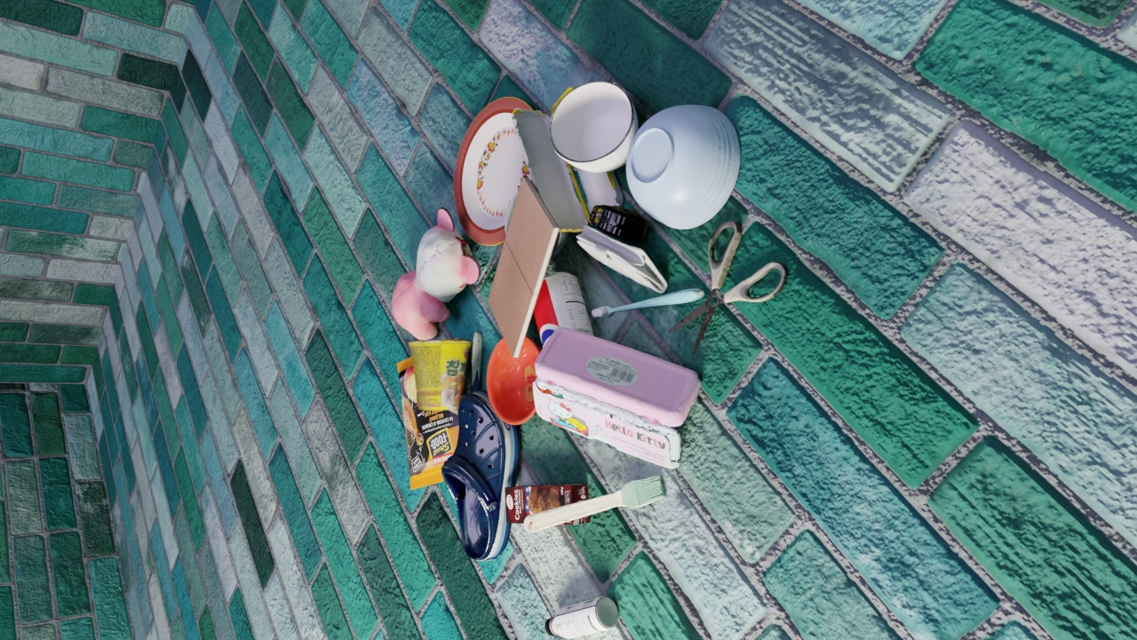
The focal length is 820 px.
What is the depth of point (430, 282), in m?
1.288
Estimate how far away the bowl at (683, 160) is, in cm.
97.1
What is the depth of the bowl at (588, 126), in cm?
105.2
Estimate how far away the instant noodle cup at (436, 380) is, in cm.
126.8
